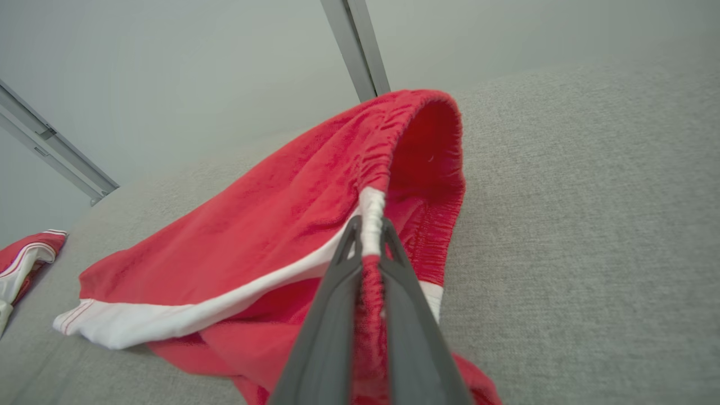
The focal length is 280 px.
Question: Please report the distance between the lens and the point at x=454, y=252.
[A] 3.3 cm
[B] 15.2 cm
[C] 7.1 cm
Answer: [B]

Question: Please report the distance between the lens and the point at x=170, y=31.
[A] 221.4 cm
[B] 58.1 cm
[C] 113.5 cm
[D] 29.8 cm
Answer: [B]

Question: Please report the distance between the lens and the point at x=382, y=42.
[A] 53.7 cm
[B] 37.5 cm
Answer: [A]

